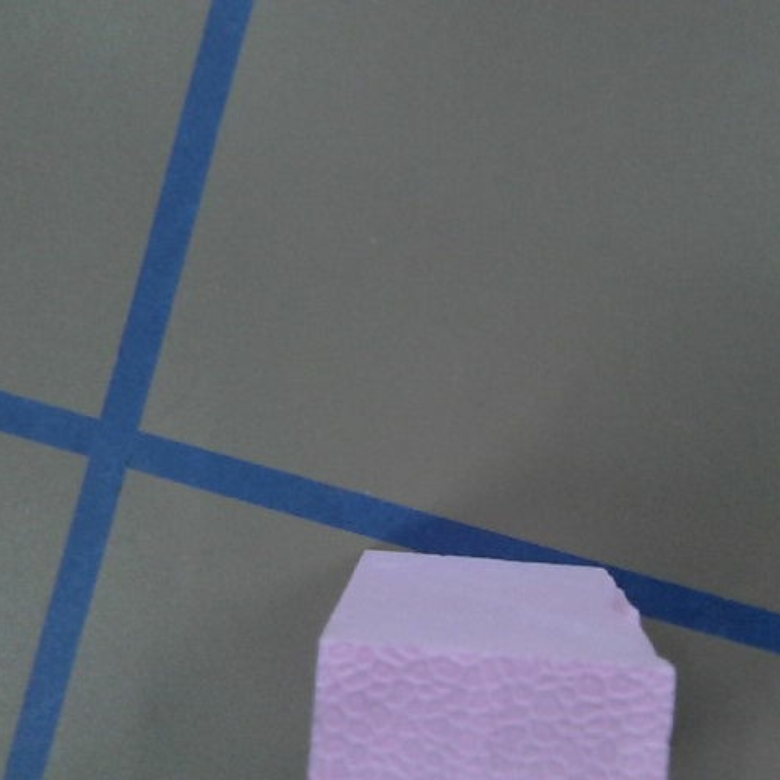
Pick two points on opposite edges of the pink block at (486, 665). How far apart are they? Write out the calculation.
True size ≈ 5.8 cm
Opposite edges: (319, 665), (670, 665)
Size in pixels = 670 - 319 = 351 px
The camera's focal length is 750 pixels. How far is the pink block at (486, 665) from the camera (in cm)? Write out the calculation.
Depth = focal length × true size / size in pixels = 750 × 5.8 / 351 = 12.4 cm
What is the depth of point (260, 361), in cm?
18.7
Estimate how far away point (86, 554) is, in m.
0.192
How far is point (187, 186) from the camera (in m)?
0.186
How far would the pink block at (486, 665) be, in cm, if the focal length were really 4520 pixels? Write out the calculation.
Depth = focal length × true size / size in pixels = 4520 × 5.8 / 351 = 74.7 cm
